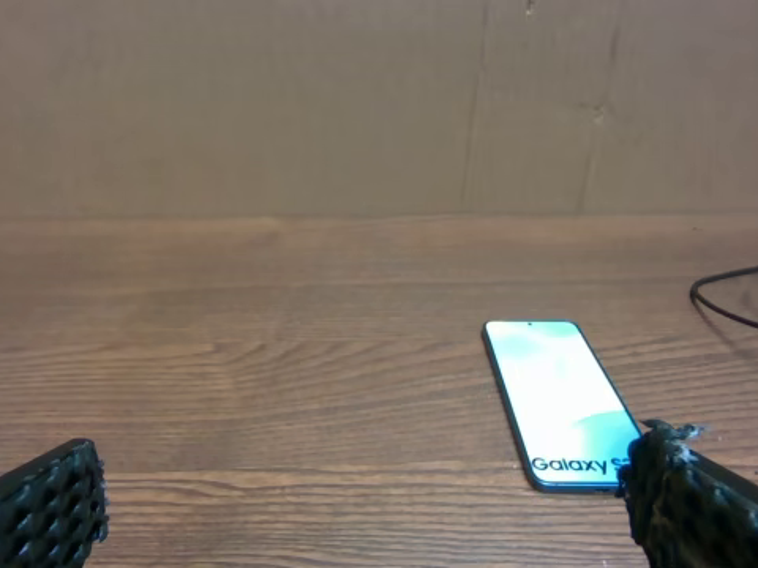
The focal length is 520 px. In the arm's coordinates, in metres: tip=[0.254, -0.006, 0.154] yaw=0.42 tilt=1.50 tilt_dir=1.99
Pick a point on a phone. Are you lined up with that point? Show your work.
Phone: at (577, 431)
Spot straight below the gripper: below the image
Error right in the image ≈ 0.142 m
Error up in the image ≈ 0.160 m
Image right, in the arm's axes = (cos(yaw), sin(yaw)) = (cos(0.42), sin(0.42)) = (0.913, 0.408)
Image up, in the arm's axes = (-sin(yaw), cos(yaw)) = (-0.408, 0.913)
Move = error right · image right + error up · image up = 0.142 · (0.913, 0.408) + 0.160 · (-0.408, 0.913) = (0.064, 0.204) m
Target = tip + move = (0.254, -0.006) + (0.064, 0.204) = (0.318, 0.198) m
Length of the move = √(0.064² + 0.204²) = 0.214 m
Lined up (within 0.02 m)? 0.214 ≥ 0.02, so no
